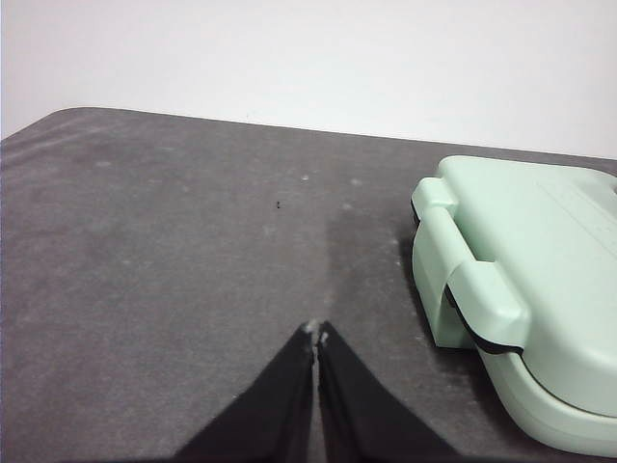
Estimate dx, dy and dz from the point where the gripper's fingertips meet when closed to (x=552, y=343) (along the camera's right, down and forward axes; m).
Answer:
(0.109, 0.022, 0.081)

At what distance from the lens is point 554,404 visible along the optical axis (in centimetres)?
20.4

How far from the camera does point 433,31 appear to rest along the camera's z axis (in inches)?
25.23

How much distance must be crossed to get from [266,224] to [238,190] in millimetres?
80

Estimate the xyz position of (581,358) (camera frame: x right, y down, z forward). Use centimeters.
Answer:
(11.7, 5.5, 19.3)

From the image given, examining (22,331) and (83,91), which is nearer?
(22,331)

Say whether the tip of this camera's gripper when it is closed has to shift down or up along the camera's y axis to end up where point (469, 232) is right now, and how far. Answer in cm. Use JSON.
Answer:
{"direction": "up", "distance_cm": 2.9}

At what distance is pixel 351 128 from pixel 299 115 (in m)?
0.09

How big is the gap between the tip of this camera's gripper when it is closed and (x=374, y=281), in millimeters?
247

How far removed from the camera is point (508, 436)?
249 mm

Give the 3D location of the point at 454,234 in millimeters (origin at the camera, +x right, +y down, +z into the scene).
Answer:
(94, 2, 296)

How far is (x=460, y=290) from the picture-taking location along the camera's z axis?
0.25m

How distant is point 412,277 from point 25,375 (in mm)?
281

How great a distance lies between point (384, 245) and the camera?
1.358 ft

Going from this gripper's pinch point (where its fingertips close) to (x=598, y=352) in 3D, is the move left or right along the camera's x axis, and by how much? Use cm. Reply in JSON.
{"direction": "right", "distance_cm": 12.2}

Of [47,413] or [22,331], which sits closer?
[47,413]

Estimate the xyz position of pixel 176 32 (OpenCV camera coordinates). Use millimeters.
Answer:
(-197, -284, 625)

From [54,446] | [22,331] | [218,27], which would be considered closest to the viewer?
[54,446]

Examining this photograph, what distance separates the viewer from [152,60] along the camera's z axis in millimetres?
642

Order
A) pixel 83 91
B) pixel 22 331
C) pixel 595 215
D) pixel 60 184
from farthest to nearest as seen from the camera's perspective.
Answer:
1. pixel 83 91
2. pixel 60 184
3. pixel 595 215
4. pixel 22 331

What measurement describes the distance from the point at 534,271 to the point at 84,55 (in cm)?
66.5

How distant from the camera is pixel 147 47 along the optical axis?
63.4 centimetres

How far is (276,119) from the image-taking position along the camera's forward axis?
2.272ft

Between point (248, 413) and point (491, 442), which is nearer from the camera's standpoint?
point (248, 413)

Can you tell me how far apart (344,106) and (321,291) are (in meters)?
0.42

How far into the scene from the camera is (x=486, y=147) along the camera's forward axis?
2.365ft

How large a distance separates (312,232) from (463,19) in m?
0.43
